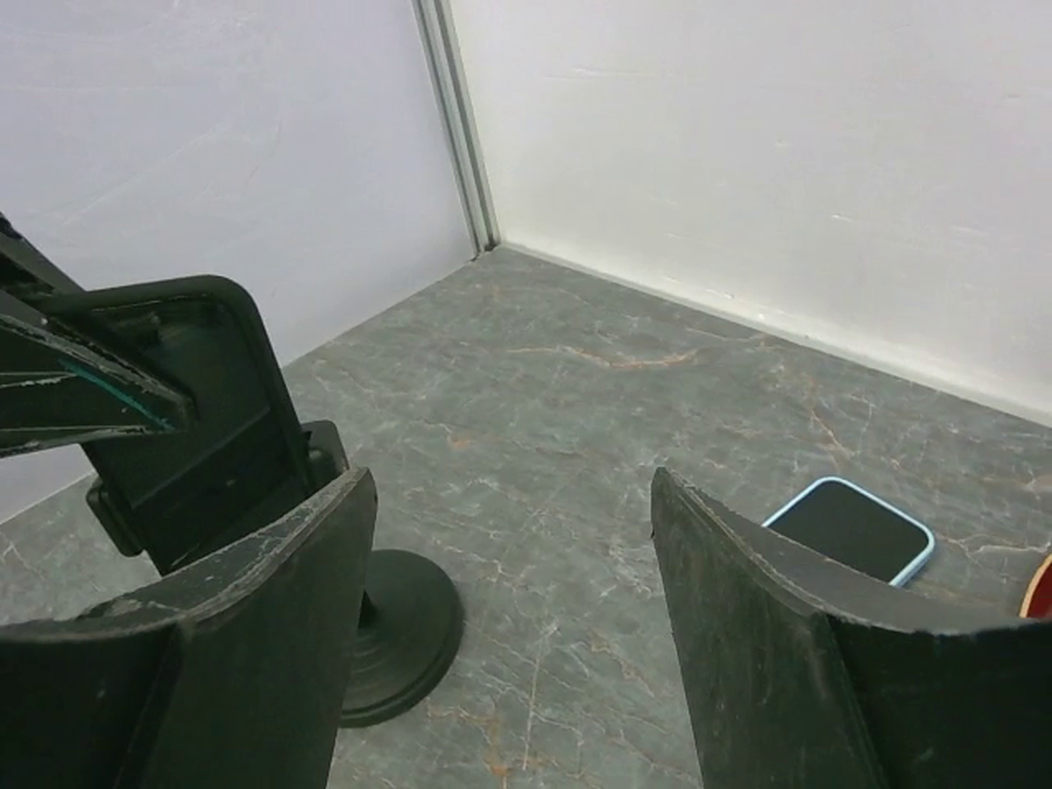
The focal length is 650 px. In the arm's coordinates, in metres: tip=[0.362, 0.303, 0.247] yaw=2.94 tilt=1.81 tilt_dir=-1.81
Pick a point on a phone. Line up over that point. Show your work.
Phone: at (839, 518)
Going straight down, the gripper lands: below the picture
Error right in the picture ≈ 0.165 m
Error up in the picture ≈ 0.163 m
Picture right, in the arm's axes = (cos(yaw), sin(yaw)) = (cos(2.94), sin(2.94)) = (-0.980, 0.200)
Picture up, in the arm's axes = (-sin(yaw), cos(yaw)) = (-0.200, -0.980)
Move = error right × picture right + error up × picture up = 0.165 × (-0.980, 0.200) + 0.163 × (-0.200, -0.980) = (-0.194, -0.127) m
Target = tip + move = (0.362, 0.303) + (-0.194, -0.127) = (0.168, 0.176) m
Distance to move = √((-0.194)² + (-0.127)²) = 0.232 m
Lined up already (within 0.02 m)? 0.232 ≥ 0.02, so no
